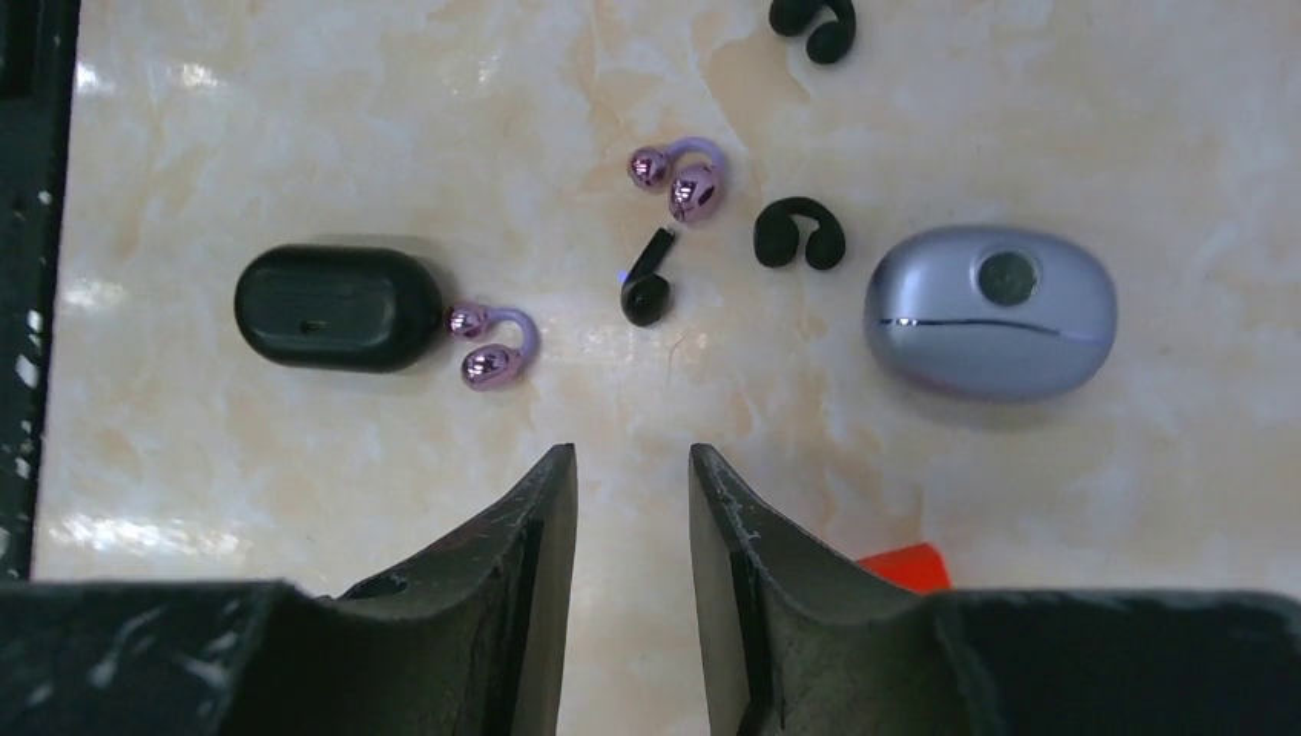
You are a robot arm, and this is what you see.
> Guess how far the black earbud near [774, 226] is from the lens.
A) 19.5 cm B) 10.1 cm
A)
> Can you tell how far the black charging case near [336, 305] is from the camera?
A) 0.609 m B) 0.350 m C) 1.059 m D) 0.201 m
D)
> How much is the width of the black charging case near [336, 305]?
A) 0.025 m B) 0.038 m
B)
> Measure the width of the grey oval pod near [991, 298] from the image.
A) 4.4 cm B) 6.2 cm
B)
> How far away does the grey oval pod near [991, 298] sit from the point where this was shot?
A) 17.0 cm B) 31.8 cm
A)
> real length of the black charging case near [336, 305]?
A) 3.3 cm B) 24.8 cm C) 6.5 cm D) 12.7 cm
C)
